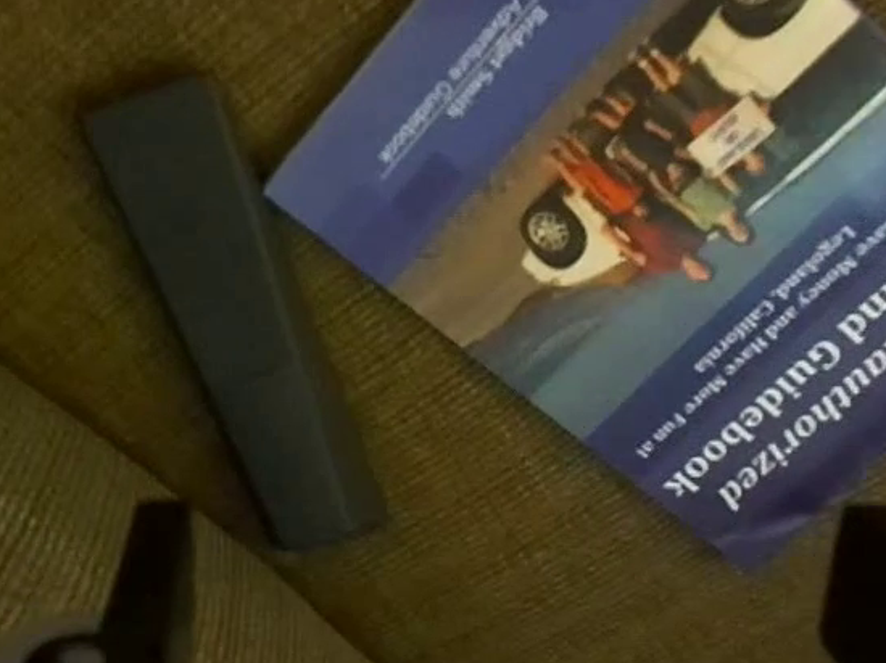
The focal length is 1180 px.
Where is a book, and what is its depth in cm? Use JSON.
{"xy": [641, 163], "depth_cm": 36.8}
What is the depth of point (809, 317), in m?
0.390
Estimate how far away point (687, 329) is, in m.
0.392
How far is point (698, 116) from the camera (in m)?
0.361
